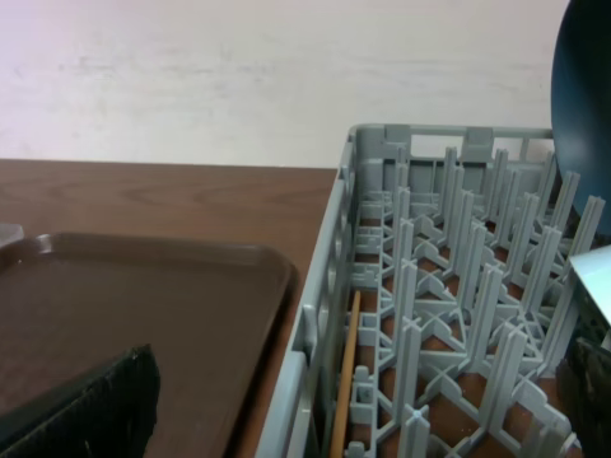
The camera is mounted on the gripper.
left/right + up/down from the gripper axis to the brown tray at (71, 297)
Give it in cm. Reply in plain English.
Move 25.1 centimeters to the left and 13.7 centimeters down.
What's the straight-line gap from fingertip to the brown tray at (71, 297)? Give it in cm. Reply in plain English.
Roughly 36.9 centimeters.
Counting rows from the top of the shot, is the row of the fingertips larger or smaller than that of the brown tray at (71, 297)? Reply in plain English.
The row number is larger for the fingertips.
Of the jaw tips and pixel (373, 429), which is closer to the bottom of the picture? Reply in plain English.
Pixel (373, 429) is nearer the bottom of the picture than the jaw tips.
